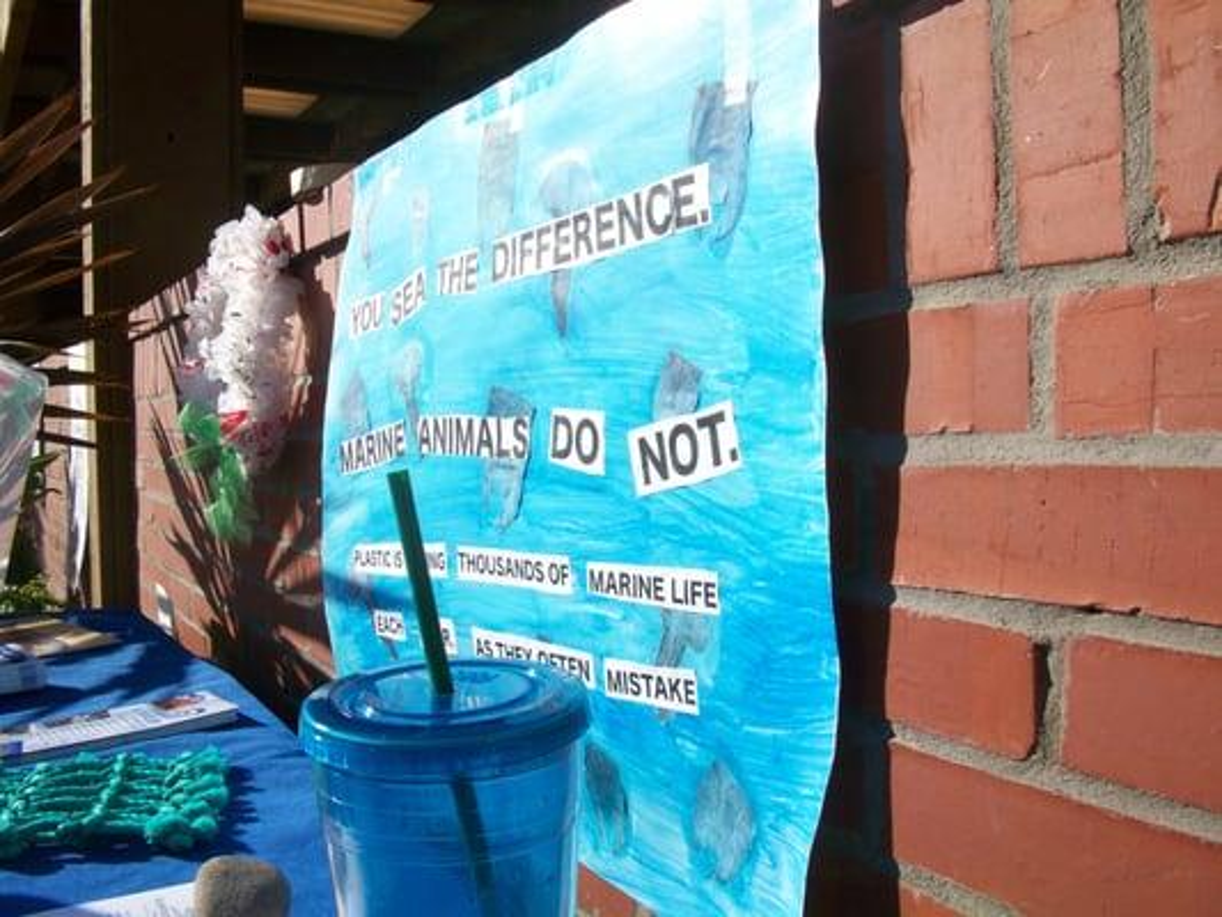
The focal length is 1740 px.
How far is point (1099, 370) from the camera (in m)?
0.600
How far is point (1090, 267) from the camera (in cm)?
60.2
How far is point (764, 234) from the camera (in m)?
0.693
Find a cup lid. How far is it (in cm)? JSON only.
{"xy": [443, 723], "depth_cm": 61.1}
